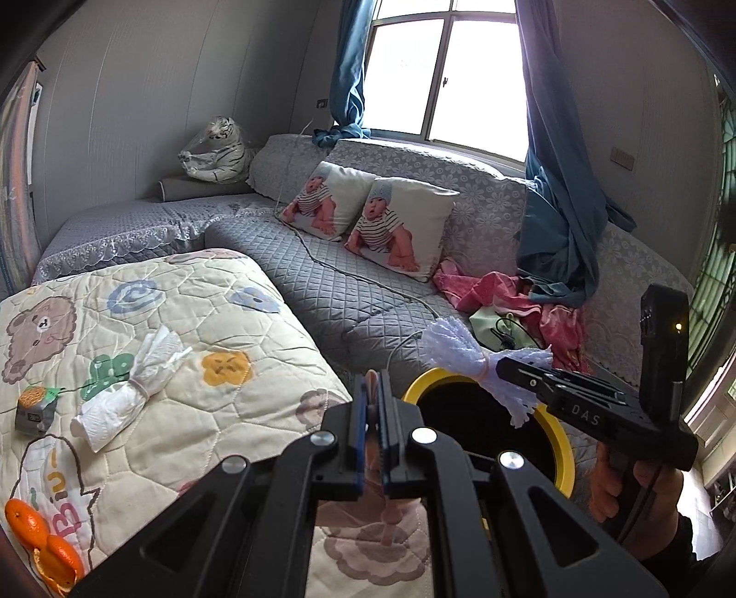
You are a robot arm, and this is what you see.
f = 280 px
### What depth would a depth sensor at the camera report for the point at column 556, row 319? Roughly is fine.
62 cm

### Tell me how far into the scene the point at column 585, row 407 sits, measured from the camera. Roughly is fine.
12 cm

### What's the depth of the point at column 445, row 86 in this frame? Roughly is fine.
131 cm

### Depth estimate for the point at column 160, row 260, please. Roughly is fine.
48 cm

### need distance the point at column 439, row 80 to the point at column 556, row 319
Roughly is fine.
163 cm

### Depth-wise, which is further back, the point at column 439, row 80 or the point at column 508, row 441?
the point at column 439, row 80

